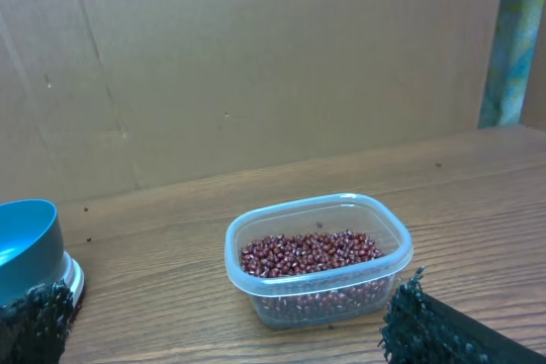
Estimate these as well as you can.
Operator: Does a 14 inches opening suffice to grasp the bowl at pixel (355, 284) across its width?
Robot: yes
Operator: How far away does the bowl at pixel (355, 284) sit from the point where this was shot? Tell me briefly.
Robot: I'd estimate 9.7 inches.
